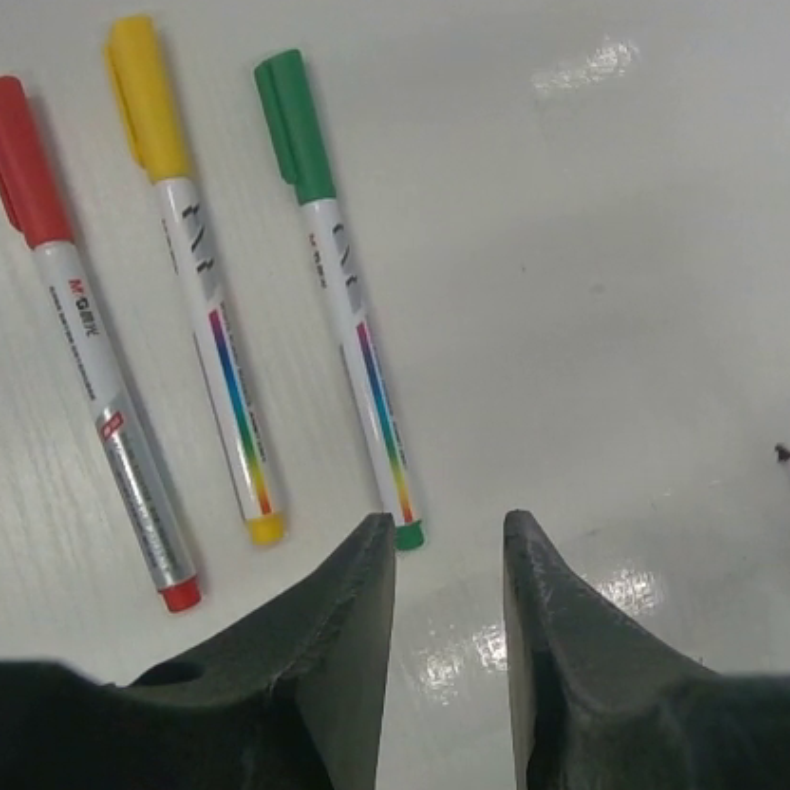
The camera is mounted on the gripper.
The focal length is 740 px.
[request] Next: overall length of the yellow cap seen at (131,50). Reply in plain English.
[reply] Around 4.1 centimeters, longest side.
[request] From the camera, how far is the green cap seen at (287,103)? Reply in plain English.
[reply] Somewhere near 19.5 centimeters.
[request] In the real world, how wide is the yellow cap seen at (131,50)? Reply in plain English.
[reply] Approximately 1.3 centimeters.
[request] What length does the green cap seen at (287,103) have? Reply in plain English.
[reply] Roughly 3.9 centimeters.
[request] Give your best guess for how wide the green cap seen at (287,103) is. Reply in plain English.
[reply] Roughly 1.3 centimeters.
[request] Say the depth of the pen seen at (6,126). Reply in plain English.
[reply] Around 18.0 centimeters.
